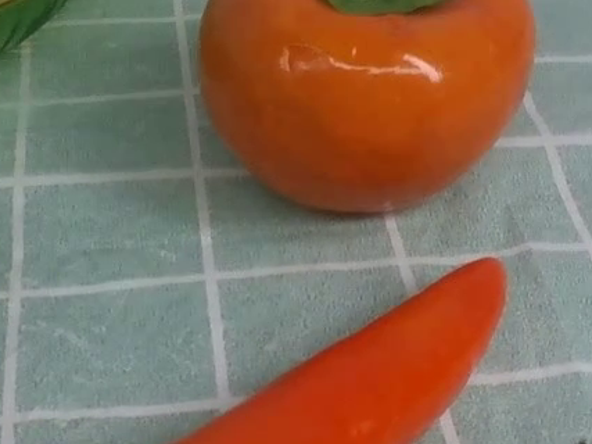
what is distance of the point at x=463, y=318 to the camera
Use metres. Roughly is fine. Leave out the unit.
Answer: 0.28
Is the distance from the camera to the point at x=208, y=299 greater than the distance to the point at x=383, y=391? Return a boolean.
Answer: True
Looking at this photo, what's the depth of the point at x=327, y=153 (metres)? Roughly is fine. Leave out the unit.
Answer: 0.30
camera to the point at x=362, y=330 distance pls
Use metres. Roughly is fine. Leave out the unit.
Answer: 0.28
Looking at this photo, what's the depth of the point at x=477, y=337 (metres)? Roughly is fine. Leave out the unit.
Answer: 0.28
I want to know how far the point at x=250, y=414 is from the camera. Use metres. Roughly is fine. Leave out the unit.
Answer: 0.25
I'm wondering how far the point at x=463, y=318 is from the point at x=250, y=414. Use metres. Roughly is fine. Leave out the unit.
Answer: 0.06
